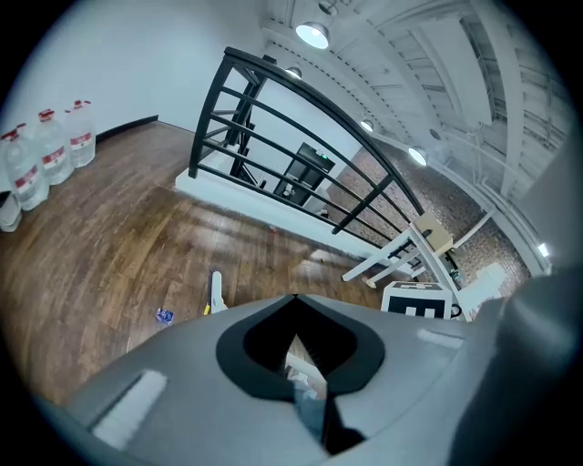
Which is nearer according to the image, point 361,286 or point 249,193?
point 249,193

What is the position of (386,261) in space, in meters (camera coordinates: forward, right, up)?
(2.015, 1.604, -0.557)

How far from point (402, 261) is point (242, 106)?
2.41m

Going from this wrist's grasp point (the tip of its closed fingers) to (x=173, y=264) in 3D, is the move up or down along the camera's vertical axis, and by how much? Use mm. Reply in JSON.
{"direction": "down", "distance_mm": 128}

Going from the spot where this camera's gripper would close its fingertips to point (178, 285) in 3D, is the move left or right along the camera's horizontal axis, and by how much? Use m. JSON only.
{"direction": "left", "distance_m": 0.547}

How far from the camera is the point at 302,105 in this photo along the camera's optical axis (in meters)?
3.49

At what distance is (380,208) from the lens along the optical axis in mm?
4007

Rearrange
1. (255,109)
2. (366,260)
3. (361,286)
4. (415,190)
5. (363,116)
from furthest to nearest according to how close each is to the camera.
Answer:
1. (363,116)
2. (255,109)
3. (415,190)
4. (361,286)
5. (366,260)

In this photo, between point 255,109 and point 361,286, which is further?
point 255,109

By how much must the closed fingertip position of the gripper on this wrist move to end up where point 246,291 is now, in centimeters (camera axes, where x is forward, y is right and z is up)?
(58.9, -25.6, -29.5)

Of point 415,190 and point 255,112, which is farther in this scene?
point 255,112

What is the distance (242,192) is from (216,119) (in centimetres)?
55.6

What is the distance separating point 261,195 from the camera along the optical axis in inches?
45.84

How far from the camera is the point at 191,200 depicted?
862 mm

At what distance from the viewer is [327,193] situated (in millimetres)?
6906

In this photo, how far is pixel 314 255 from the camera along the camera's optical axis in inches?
48.45

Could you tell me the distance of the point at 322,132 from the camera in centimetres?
431.1

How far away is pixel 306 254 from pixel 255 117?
186.86 inches

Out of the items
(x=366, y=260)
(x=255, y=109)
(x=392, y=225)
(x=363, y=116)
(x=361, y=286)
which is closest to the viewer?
(x=366, y=260)

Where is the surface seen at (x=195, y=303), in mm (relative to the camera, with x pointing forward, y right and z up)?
(517, -447, -350)

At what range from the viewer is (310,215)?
49.55 inches

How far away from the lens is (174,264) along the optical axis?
22.21 inches

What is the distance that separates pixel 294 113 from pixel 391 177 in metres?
4.29

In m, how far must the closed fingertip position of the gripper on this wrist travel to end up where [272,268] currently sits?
0.83

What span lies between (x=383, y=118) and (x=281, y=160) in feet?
13.99

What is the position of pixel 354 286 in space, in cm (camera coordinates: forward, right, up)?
(124.6, 63.4, -57.7)

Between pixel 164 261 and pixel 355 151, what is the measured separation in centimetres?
682.5
